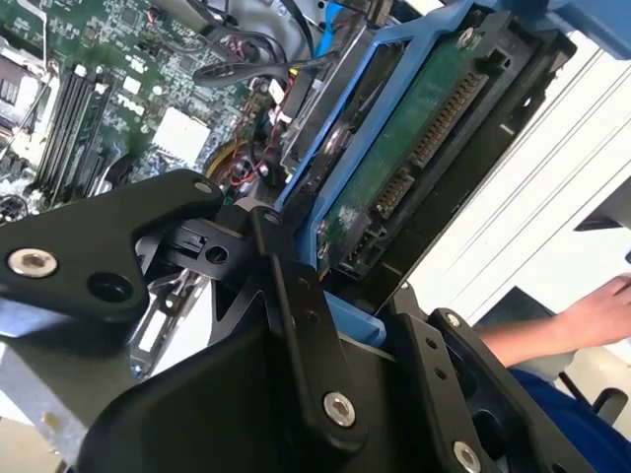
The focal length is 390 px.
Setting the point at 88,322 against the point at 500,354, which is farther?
the point at 500,354

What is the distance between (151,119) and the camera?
38.9cm

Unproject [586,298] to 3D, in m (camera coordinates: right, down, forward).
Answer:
(0.459, 0.107, 0.651)

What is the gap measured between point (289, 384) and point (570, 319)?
752 mm

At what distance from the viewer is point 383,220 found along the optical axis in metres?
0.111

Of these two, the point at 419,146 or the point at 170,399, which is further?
the point at 419,146

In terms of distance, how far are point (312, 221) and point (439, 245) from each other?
0.398 m

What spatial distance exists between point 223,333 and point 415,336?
0.165 feet

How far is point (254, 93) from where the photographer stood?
375 mm

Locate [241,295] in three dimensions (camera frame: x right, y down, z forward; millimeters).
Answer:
(-19, 16, 103)

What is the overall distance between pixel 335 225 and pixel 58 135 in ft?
1.283

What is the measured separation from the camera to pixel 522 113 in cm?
9.7

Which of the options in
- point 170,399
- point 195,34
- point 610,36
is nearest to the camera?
point 170,399

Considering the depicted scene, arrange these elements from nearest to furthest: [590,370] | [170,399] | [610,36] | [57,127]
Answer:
[170,399] < [610,36] < [57,127] < [590,370]

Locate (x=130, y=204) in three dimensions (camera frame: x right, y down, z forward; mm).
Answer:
(-42, -7, 88)

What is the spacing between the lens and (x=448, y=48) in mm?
110

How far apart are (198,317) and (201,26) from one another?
0.262m

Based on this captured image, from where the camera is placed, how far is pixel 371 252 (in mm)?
113

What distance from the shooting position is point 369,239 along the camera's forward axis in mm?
113

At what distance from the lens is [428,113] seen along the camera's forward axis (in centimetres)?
10.5

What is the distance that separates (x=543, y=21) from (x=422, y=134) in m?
0.038

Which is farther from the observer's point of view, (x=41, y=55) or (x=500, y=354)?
(x=500, y=354)

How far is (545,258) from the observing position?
1.967 ft
